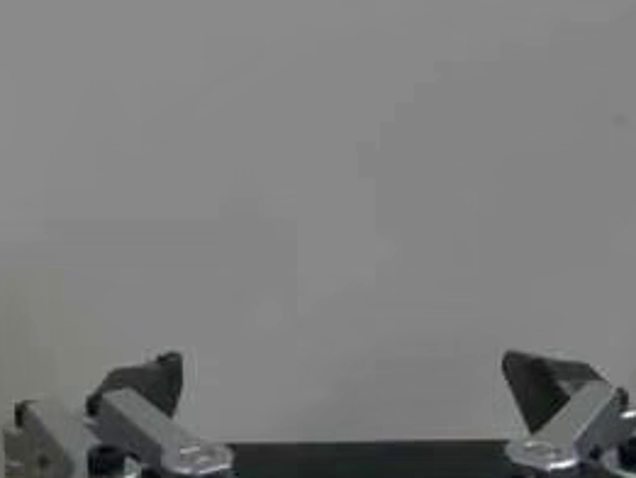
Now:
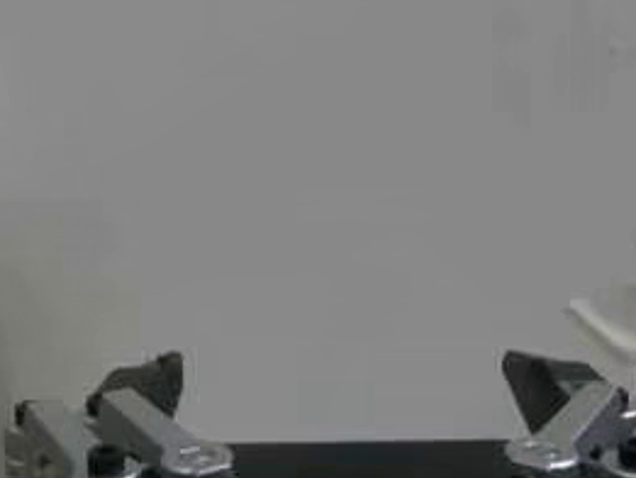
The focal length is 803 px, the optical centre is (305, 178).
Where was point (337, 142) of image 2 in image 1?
[339, 201]
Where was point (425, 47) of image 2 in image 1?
[430, 108]
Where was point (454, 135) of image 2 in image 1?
[458, 197]
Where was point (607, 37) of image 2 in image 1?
[615, 104]
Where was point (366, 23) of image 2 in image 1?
[372, 82]
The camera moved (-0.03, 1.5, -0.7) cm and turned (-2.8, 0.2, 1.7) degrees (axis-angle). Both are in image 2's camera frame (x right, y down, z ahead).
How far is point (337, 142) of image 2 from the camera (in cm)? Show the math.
In image 1: (339, 201)
Lens distortion: small
Without the rotation = (339, 201) rotated by (2.8, -0.2, -1.7) degrees = (336, 161)
Shift in y = 161 - 142 = 19 px
Pixels from centre = 161 - 178 = -17 px
Depth = (focal length · move down - pixels from centre · move ahead) / shift = (803 · 1.5 - (-17) · (-0.7)) / 19 = (1204.5 - 11.9) / 19 = 1192.6 / 19 = 62.8 cm
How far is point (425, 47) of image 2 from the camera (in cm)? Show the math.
In image 1: (430, 108)
Lens distortion: small
Without the rotation = (430, 108) rotated by (2.8, -0.2, -1.7) degrees = (425, 65)
Shift in y = 65 - 47 = 18 px
Pixels from centre = 65 - 178 = -113 px
Depth = (focal length · move down - pixels from centre · move ahead) / shift = (803 · 1.5 - (-113) · (-0.7)) / 18 = (1204.5 - 79.1) / 18 = 1125.4 / 18 = 62.5 cm
